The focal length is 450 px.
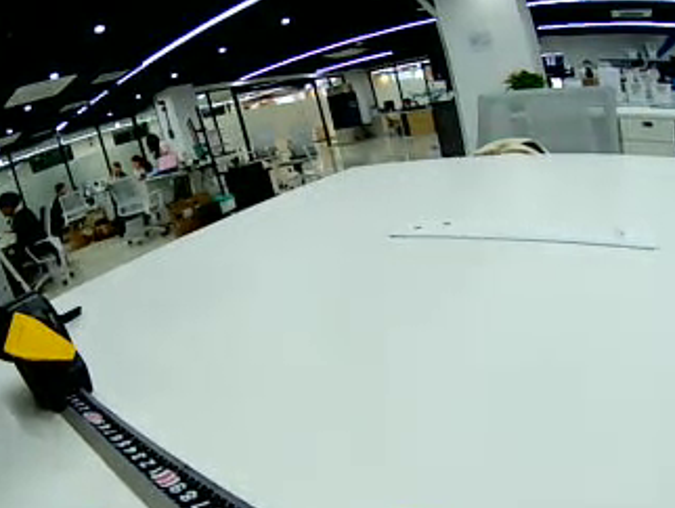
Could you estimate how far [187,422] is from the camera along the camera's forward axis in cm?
23.1

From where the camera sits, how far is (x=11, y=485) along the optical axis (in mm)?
183

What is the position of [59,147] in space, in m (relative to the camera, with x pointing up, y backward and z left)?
(1.561, -5.009, 3.633)

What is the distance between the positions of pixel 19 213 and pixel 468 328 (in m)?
5.057

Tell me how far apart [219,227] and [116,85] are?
229.78 inches

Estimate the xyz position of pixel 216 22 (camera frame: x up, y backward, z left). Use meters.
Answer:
(2.953, -4.875, 1.357)

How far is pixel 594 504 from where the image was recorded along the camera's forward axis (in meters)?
0.130

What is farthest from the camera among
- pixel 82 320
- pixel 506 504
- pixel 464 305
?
pixel 82 320

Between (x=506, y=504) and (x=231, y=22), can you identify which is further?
(x=231, y=22)

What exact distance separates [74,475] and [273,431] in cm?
11.9

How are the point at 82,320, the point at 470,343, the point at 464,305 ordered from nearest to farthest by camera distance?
the point at 470,343
the point at 464,305
the point at 82,320

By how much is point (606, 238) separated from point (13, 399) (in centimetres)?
56.4

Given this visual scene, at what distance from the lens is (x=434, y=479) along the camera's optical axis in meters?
0.165

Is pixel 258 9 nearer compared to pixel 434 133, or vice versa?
pixel 258 9

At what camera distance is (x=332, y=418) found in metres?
0.218

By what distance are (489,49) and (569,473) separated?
5500mm

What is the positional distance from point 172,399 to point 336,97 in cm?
590.0

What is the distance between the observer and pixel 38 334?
0.767 feet

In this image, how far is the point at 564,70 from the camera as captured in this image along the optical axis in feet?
18.862

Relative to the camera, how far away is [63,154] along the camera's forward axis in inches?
198.33

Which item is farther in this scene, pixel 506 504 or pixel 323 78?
pixel 323 78

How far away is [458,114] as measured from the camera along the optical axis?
5317 mm

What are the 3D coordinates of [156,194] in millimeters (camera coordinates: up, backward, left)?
(805, -5258, 2261)
